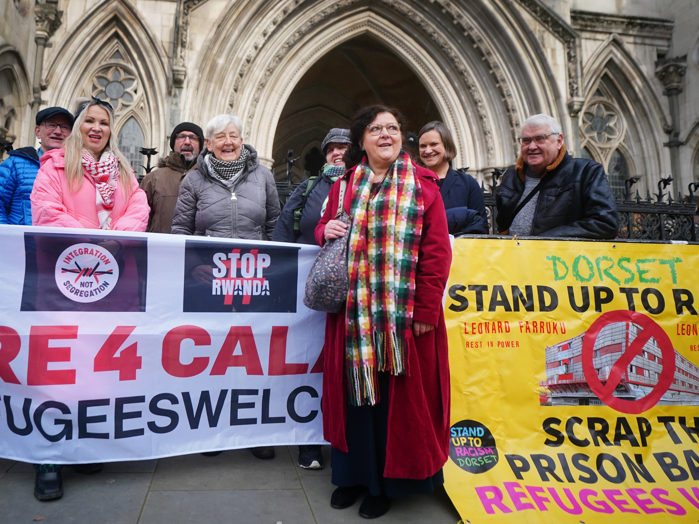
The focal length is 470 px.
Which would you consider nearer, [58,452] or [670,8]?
[58,452]

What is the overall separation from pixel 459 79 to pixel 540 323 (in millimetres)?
9657

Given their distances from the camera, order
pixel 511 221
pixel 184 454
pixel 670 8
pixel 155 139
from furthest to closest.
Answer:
1. pixel 670 8
2. pixel 155 139
3. pixel 511 221
4. pixel 184 454

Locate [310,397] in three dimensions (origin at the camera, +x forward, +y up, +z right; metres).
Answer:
(2.96, -0.86, -0.25)

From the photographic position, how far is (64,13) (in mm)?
9357

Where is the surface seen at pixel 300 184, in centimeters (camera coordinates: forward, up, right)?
(353, 58, -37)

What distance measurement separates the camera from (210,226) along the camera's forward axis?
3319 mm

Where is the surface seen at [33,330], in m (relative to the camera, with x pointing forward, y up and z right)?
(2.66, -0.39, -1.77)

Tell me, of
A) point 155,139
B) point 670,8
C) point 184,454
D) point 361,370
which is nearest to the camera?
point 361,370

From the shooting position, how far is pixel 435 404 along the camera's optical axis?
93.5 inches

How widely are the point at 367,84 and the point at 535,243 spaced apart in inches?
624

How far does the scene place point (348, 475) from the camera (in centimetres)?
238

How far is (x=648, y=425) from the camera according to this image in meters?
2.84

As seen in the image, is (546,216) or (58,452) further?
(546,216)

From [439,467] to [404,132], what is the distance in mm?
1872

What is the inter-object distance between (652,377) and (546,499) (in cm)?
115

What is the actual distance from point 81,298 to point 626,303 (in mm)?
3406

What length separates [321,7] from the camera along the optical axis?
10555mm

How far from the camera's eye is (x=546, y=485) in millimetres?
2526

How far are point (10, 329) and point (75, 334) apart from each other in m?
0.34

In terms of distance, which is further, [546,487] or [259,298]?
[259,298]

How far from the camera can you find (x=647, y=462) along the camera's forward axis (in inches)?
107

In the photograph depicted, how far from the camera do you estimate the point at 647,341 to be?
3023 millimetres
